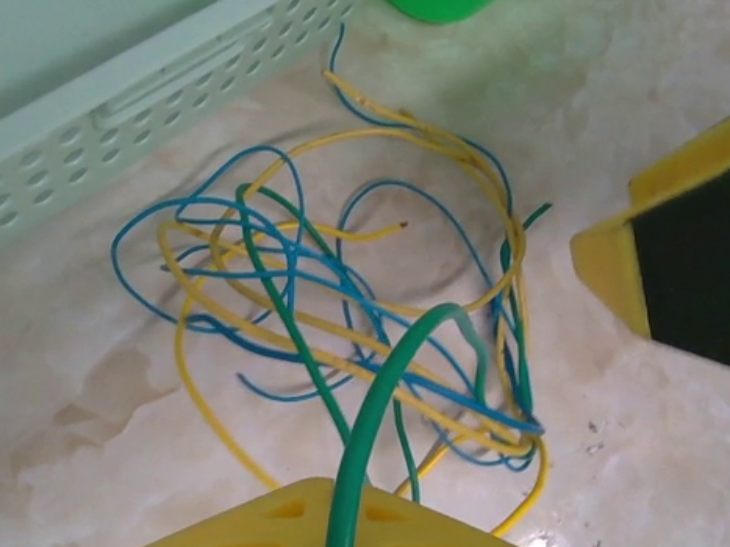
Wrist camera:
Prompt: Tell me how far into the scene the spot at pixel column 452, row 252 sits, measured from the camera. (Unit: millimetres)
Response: 292

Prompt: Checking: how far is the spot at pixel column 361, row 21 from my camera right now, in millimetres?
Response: 324

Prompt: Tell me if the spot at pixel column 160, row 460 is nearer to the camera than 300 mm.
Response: yes

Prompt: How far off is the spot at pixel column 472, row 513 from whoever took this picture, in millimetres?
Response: 252

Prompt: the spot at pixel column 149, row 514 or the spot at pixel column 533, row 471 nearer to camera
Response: spot at pixel column 149, row 514

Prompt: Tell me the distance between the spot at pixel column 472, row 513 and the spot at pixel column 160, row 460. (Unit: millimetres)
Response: 127

